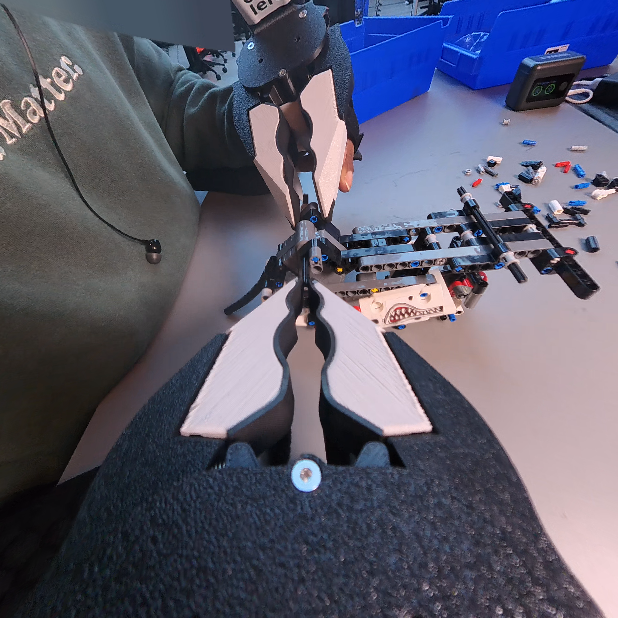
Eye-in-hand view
> Which object, the green sweatshirt near (97, 145) or the white panel near (411, 306), has more distance to the camera? Tell me briefly.
That's the green sweatshirt.
> In this picture, how far from the camera is point (45, 247)? Tell me briefly.
That's 6.6 inches.
> Tell me how far it is between point (437, 278) and point (136, 61). Tell me briefly.
16.1 inches
> Not the pixel distance, the real one: how far is the white panel near (411, 306) from the green sweatshirt near (97, 145)? Tell me briefly.
My estimate is 10.8 inches.
